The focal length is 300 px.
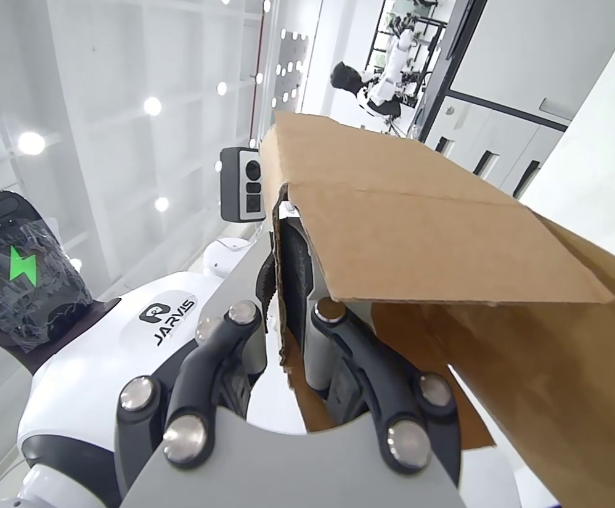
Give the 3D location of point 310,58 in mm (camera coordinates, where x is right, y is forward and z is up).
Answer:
(29, 6819, 4702)

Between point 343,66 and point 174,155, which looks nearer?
point 343,66

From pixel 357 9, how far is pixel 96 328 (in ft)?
25.815

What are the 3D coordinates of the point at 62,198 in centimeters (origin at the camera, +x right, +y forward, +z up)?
(-285.3, 325.5, 63.0)

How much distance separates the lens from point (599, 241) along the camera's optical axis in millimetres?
391

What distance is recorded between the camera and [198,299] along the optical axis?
0.393 m

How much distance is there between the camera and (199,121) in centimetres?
491.6

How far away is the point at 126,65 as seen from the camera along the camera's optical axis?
3329 millimetres

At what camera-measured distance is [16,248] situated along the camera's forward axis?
36.3cm

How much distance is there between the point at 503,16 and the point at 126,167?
4.401 metres

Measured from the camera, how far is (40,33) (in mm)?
2313

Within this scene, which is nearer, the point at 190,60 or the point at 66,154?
the point at 66,154

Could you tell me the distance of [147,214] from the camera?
453.7 centimetres

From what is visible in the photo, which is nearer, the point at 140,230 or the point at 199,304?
the point at 199,304

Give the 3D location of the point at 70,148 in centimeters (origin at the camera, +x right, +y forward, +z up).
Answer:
(-252.4, 294.5, 110.4)

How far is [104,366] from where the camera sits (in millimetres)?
309

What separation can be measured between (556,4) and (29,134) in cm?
391.1

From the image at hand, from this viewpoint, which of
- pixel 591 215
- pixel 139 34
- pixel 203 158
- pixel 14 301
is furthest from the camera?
pixel 203 158

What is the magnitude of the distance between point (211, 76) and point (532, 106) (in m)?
5.400

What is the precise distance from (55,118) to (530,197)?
391.6cm

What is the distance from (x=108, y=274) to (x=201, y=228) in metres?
2.008

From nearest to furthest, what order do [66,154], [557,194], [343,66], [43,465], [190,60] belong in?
[43,465] → [557,194] → [343,66] → [66,154] → [190,60]

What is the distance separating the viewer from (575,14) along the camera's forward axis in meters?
0.590
